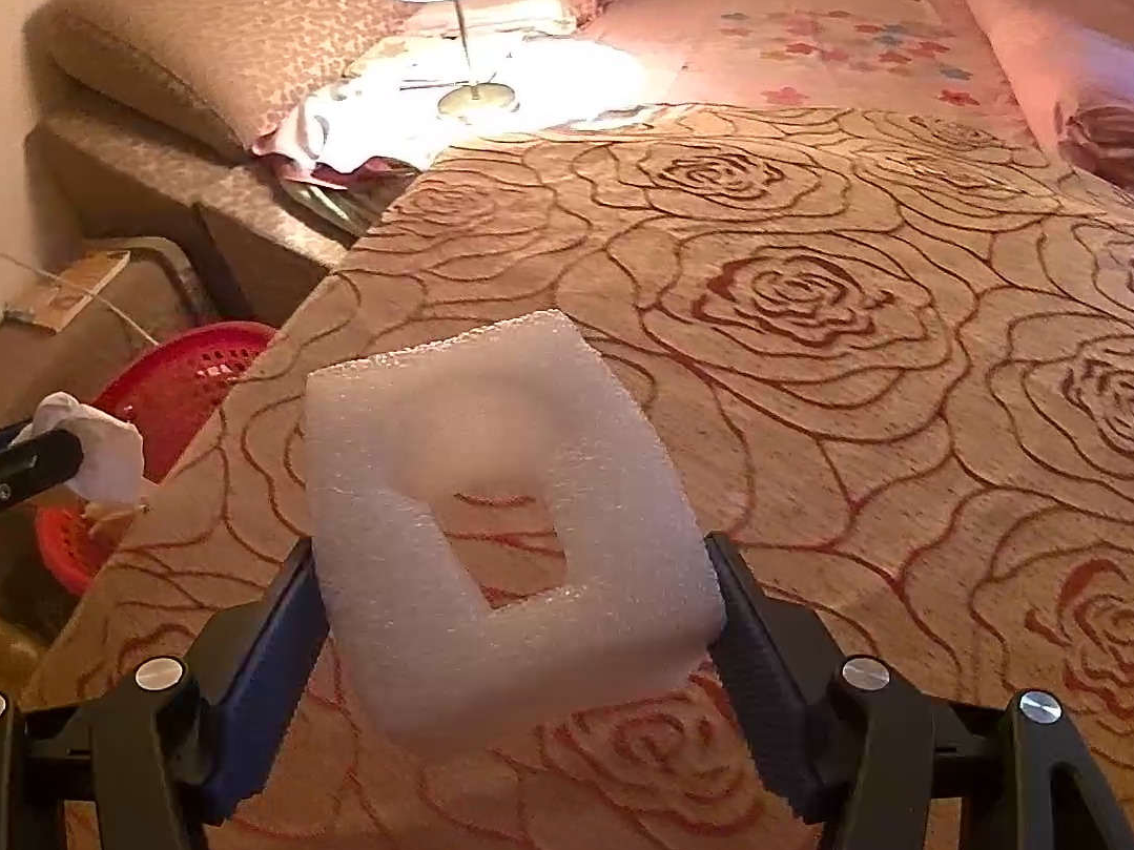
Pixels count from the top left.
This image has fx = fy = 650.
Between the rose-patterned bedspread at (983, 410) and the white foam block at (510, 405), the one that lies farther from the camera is the rose-patterned bedspread.
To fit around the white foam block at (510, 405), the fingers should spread 6.3 cm.
